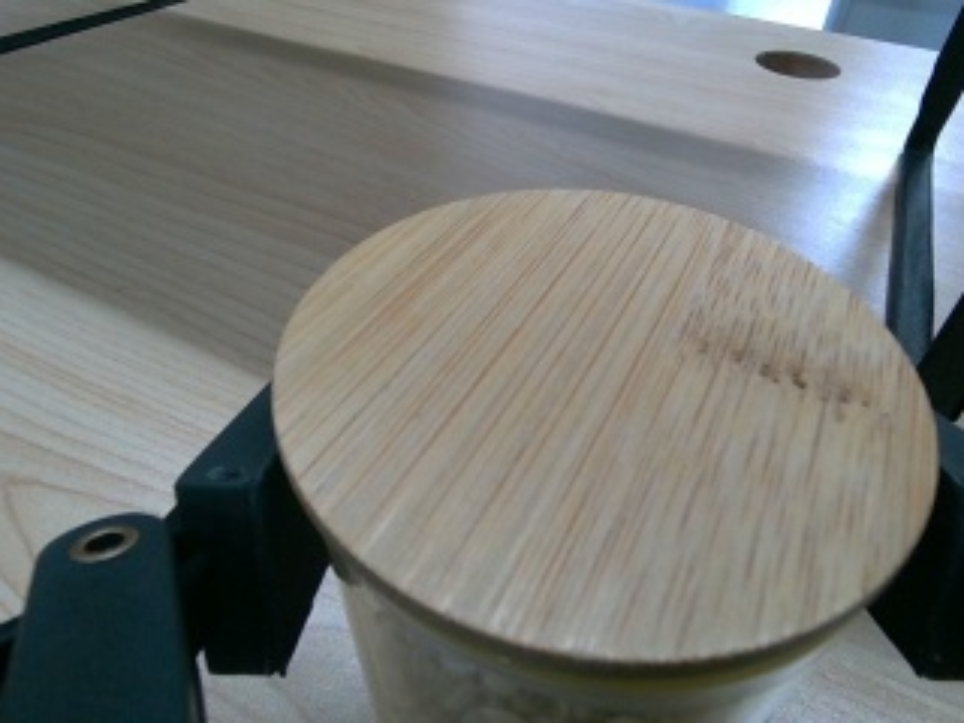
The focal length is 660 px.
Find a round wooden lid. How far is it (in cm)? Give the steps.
Pixel: (607, 429)
Endpoints: (278, 429), (932, 429)
Size in pixels = 932 - 278 = 654 px
Physical size ≈ 5.2 cm
Distance from the camera = focal length × physical size / size in pixels = 660 × 5.2 / 654 = 5.2 cm
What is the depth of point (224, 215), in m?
0.240
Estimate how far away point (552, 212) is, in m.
0.074
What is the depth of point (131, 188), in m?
0.252
